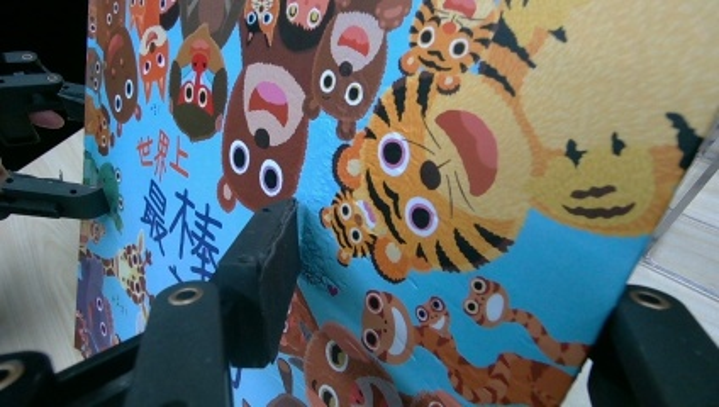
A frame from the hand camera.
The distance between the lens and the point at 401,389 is 9.7 cm.
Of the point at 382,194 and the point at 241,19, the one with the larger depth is the point at 241,19.
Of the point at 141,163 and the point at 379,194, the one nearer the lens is the point at 379,194.
